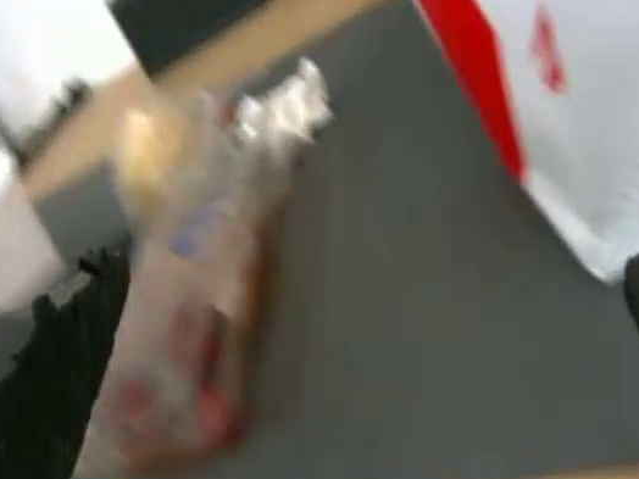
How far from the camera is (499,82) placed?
23.2 cm

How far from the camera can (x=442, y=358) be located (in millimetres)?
259

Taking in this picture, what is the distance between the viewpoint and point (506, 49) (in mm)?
216

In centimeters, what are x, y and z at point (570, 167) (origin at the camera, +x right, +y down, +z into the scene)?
(9.4, -2.0, 22.2)

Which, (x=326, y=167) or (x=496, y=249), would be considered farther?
(x=326, y=167)

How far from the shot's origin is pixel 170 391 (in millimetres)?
312

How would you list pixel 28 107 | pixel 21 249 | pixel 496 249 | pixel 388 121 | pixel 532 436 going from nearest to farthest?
1. pixel 532 436
2. pixel 496 249
3. pixel 388 121
4. pixel 21 249
5. pixel 28 107

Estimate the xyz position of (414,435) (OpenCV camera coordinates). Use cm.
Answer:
(4.0, 6.1, 24.4)

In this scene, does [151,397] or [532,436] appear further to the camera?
[151,397]

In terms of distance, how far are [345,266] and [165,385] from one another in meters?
0.109

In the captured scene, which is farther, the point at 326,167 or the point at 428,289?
the point at 326,167

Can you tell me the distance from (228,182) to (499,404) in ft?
0.793

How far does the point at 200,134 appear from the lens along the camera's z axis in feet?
1.682

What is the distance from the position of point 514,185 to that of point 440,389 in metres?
0.096

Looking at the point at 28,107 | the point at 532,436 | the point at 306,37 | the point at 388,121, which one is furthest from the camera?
the point at 28,107

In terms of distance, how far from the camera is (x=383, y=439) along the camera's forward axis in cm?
25.0

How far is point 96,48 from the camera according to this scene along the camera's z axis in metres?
0.995

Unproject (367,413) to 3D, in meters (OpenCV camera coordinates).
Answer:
(0.022, 0.059, 0.264)

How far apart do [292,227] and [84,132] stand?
58.5cm

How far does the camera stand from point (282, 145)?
436mm

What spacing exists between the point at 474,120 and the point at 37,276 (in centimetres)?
36.7

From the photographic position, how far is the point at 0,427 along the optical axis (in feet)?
0.256

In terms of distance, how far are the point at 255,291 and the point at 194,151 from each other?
175mm
